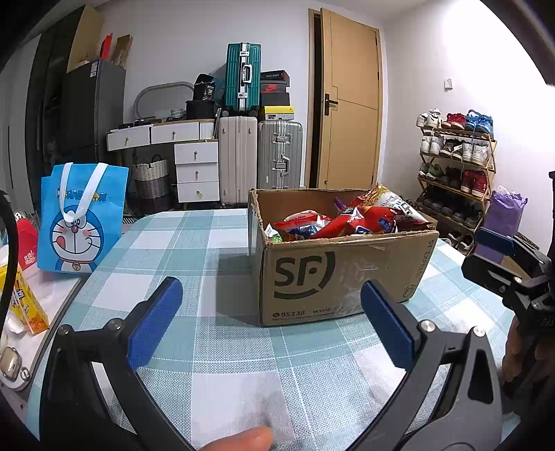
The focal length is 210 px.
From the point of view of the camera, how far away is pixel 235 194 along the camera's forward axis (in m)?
1.758

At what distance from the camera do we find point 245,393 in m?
0.134

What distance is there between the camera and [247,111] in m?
1.600

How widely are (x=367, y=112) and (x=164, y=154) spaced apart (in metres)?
2.302

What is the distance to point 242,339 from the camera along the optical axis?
0.633 ft

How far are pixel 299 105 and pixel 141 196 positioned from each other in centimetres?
183.1

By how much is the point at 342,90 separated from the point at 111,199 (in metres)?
2.388

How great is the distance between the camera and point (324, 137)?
207.4 centimetres

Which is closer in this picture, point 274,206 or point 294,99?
point 274,206

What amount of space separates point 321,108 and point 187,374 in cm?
230.8

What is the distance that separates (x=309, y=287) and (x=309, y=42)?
2644mm

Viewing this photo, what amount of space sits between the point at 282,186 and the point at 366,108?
5.102 feet

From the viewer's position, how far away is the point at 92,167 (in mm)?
335

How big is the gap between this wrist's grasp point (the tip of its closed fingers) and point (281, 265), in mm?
48

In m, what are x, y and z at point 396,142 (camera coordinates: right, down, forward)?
(1.551, -0.924, 2.207)

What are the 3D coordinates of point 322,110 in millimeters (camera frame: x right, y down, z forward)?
(528, -1102, 1978)

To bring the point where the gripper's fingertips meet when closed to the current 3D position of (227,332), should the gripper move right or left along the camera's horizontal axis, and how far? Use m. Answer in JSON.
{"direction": "left", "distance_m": 0.046}

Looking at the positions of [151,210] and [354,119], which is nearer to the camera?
[151,210]

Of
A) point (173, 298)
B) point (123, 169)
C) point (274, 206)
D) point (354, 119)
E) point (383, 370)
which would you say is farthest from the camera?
point (354, 119)

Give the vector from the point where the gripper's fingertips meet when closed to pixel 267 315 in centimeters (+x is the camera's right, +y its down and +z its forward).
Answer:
(-0.3, 6.5, 7.2)

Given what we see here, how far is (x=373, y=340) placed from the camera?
182 millimetres

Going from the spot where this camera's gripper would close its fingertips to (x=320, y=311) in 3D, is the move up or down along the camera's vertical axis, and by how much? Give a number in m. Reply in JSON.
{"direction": "down", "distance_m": 0.065}

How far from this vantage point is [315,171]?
7.476ft

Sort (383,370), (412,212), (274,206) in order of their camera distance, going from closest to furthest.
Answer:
(383,370)
(412,212)
(274,206)

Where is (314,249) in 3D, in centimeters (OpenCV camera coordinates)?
(3.6, 2.6, 17.4)

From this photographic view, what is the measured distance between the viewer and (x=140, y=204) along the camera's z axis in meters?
1.662

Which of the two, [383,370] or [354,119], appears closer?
[383,370]
